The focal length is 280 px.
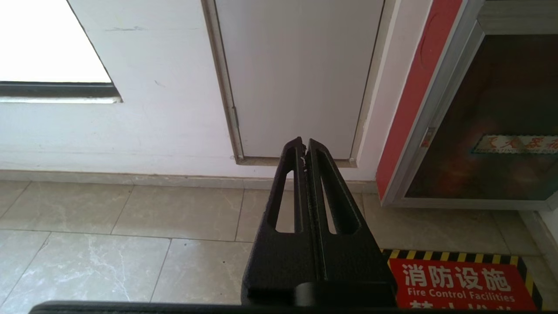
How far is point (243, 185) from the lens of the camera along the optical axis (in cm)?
144.2

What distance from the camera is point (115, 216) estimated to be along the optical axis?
138.0 cm

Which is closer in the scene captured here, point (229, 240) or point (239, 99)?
point (239, 99)

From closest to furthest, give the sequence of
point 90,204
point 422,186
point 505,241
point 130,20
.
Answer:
point 130,20 < point 422,186 < point 505,241 < point 90,204

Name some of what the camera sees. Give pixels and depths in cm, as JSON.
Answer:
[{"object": "red floor sign", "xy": [462, 288], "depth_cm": 110.7}]

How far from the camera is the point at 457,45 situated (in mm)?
691

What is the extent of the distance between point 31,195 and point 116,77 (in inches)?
38.18

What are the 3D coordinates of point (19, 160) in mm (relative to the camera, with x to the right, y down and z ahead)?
(-1328, 12, 1431)

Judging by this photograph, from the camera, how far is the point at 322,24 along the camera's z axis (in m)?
0.879

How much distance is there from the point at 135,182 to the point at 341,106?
1.114 m

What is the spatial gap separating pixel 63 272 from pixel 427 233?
5.265 feet

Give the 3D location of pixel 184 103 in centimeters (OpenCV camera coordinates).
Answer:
(-37.3, -21.4, 110.0)

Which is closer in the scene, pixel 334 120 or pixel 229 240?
pixel 334 120

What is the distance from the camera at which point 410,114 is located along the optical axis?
3.007 ft

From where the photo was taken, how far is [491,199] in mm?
1135

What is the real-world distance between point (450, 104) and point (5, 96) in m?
1.654

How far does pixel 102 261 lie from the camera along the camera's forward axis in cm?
123.3

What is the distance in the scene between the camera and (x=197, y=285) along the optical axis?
3.805ft
